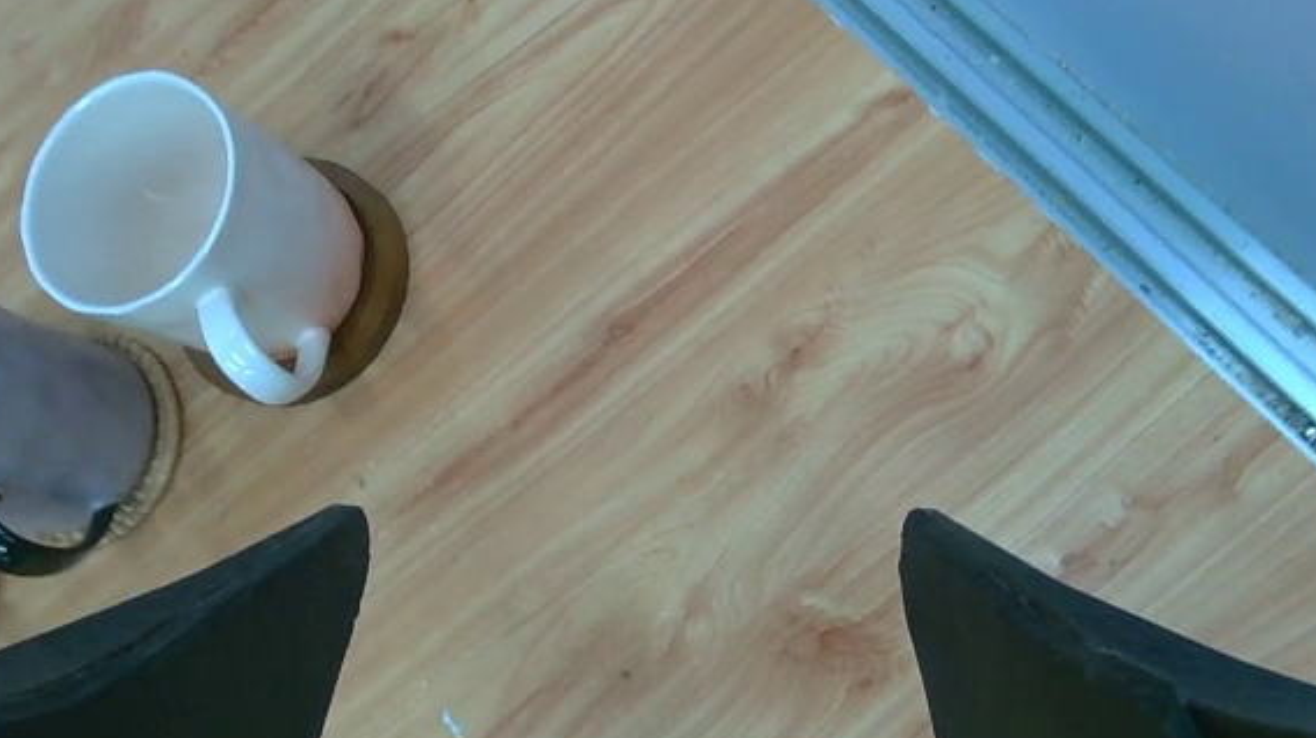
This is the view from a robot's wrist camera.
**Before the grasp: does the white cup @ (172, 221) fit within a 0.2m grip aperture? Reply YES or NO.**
YES

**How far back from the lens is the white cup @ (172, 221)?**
34.7cm

